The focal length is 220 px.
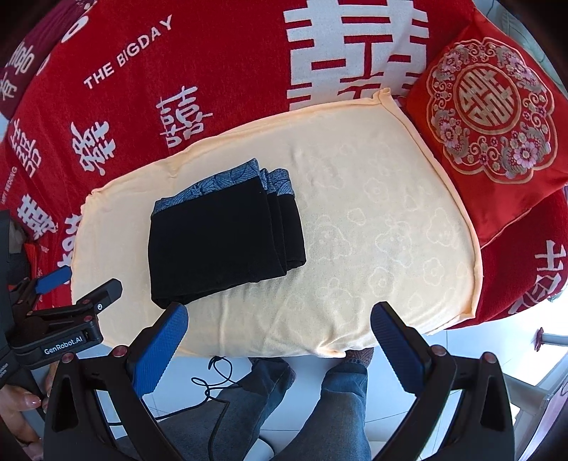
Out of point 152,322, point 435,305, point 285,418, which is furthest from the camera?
point 285,418

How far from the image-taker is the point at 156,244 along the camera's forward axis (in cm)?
36.8

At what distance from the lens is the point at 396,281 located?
0.322 m

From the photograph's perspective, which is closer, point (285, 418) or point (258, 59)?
point (258, 59)

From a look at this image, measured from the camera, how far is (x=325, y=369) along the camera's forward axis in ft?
2.410

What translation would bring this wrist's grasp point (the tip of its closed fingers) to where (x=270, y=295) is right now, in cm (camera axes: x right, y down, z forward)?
(-1.6, 5.5, 23.0)

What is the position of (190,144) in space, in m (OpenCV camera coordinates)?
(-0.223, -0.243, 0.480)

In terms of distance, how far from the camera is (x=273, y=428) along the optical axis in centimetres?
71.6

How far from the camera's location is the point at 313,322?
1.130 ft

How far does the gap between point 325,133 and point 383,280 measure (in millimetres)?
321

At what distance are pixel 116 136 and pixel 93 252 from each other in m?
0.358

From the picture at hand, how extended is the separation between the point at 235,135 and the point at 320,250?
13.20 inches

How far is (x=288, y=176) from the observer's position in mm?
370

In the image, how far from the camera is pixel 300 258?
1.059 feet

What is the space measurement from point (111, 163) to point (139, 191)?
0.145 m

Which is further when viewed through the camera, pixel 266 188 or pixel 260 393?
pixel 260 393

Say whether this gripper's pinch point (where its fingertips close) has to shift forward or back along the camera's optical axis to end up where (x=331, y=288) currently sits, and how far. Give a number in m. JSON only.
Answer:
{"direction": "forward", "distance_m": 0.212}

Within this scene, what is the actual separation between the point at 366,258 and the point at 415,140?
29.5cm

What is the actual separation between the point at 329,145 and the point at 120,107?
529 mm

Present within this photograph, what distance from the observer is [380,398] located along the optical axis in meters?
0.681

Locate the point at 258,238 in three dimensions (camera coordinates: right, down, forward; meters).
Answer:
(-0.029, -0.004, 0.310)

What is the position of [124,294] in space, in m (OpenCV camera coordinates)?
(-0.390, 0.135, 0.439)

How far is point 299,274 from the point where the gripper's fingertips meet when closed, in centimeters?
22.9

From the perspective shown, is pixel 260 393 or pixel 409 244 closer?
pixel 409 244

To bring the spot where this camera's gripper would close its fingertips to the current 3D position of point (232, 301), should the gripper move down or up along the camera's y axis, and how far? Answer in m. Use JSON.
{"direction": "down", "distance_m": 0.069}

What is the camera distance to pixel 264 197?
0.329 m

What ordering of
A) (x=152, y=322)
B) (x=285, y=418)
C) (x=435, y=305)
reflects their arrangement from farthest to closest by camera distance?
(x=285, y=418) > (x=152, y=322) > (x=435, y=305)
